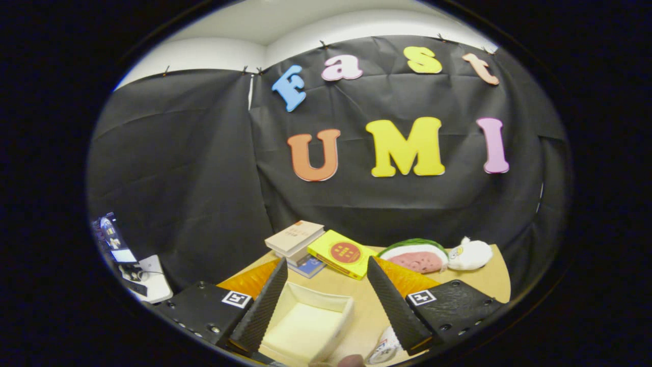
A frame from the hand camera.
Input: what depth is the bench at 356,293 at
Measure in cm. Just the number.
Output: 45.1
Input: Compute the depth of the melon-slice plush at 415,255 in camera coordinates. Measure in cm. Just the number.
Output: 47.6
Input: Not the pixel distance, the real one: how far is the melon-slice plush at 415,255 from the spot at 345,184, in cm? Just the number.
Output: 52.5
